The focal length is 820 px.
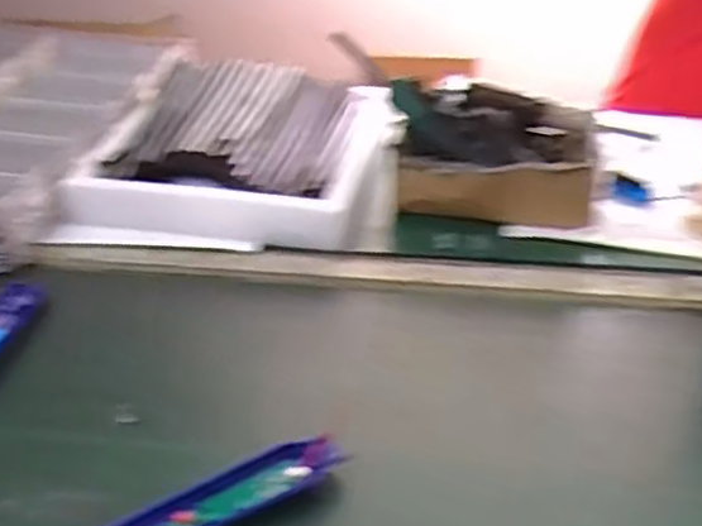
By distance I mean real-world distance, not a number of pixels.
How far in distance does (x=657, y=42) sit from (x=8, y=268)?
3.070 feet

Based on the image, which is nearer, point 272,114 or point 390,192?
point 390,192

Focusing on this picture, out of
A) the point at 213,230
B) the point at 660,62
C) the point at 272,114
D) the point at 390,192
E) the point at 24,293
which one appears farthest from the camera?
the point at 660,62

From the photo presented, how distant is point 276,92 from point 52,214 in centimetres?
36.0

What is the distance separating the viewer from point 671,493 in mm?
547

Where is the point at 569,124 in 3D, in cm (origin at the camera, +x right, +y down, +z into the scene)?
(24.5, -15.6, 94.7)

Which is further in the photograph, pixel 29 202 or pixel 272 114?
pixel 272 114

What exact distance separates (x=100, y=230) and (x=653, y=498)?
525 millimetres

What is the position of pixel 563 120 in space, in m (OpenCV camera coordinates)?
(0.239, -0.161, 0.949)

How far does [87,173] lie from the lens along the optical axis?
798 millimetres

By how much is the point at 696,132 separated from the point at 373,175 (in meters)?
0.413

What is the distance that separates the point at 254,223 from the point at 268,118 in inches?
10.13

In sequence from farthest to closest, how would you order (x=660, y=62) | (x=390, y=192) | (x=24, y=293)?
(x=660, y=62) > (x=390, y=192) > (x=24, y=293)

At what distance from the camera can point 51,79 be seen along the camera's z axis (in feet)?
3.401

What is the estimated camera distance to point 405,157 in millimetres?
804

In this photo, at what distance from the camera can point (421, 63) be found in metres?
2.223

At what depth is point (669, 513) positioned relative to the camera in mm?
539

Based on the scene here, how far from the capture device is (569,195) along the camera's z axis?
2.689 ft

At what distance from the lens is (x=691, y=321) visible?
735mm

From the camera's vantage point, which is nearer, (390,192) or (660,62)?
(390,192)

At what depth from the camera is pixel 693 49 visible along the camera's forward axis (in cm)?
114.1

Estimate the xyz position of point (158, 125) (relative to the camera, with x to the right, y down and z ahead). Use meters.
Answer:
(-0.213, -0.152, 0.900)

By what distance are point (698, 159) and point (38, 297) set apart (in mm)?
748
